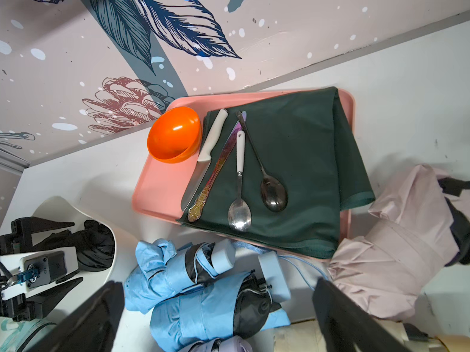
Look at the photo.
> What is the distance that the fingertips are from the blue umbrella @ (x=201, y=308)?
18.3 cm
